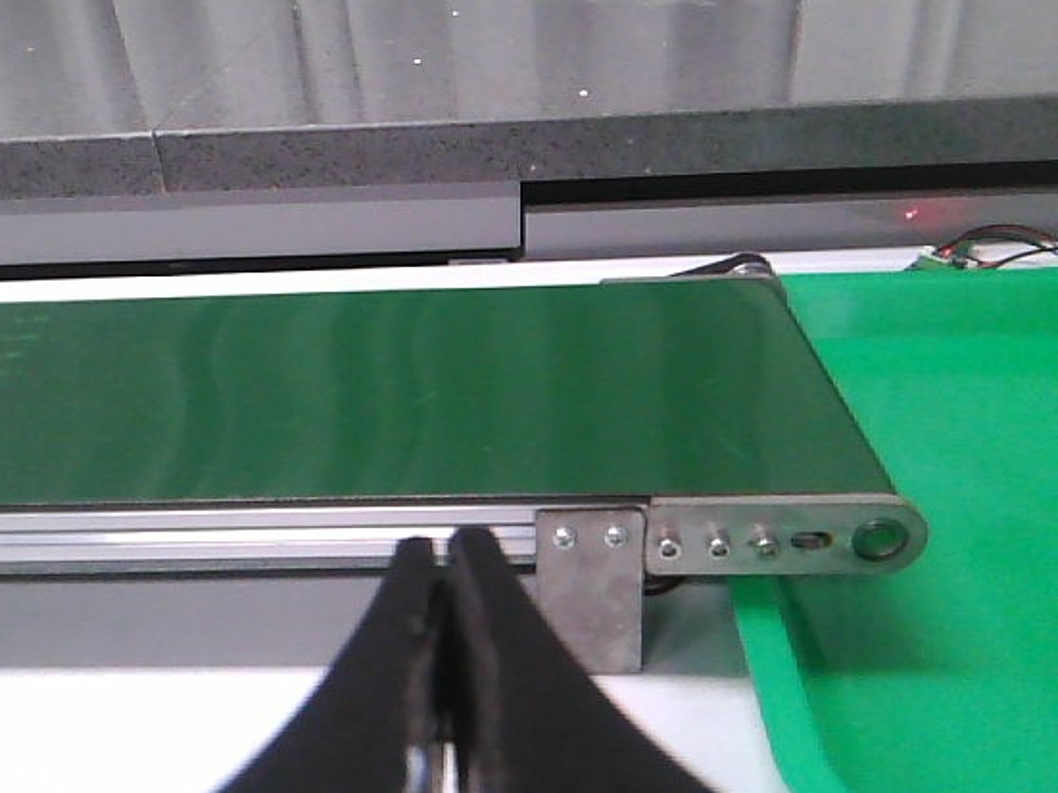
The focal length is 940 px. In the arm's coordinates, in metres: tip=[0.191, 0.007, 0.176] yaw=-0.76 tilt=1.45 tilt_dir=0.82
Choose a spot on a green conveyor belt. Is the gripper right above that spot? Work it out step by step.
Green conveyor belt: at (310, 388)
Where the gripper would land: below the image
Error right in the image ≈ -0.057 m
Error up in the image ≈ 0.219 m
Image right, in the arm's axes = (cos(yaw), sin(yaw)) = (cos(-0.76), sin(-0.76)) = (0.725, -0.689)
Image up, in the arm's axes = (-sin(yaw), cos(yaw)) = (0.689, 0.725)
Move = error right × image right + error up × image up = -0.057 × (0.725, -0.689) + 0.219 × (0.689, 0.725) = (0.110, 0.198) m
Goal = tip + move = (0.191, 0.007) + (0.110, 0.198) = (0.301, 0.205) m
Distance to move = √(0.110² + 0.198²) = 0.227 m
Lined up (within 0.02 m)? 0.227 ≥ 0.02, so no
